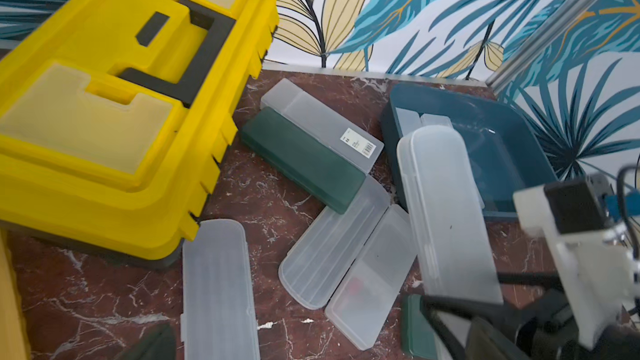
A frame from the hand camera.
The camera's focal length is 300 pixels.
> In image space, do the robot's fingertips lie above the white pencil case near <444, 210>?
no
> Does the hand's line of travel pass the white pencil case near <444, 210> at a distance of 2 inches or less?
no
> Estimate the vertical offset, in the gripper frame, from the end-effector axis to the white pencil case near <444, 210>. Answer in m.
0.069 metres down
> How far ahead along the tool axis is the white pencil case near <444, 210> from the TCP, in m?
0.157 metres
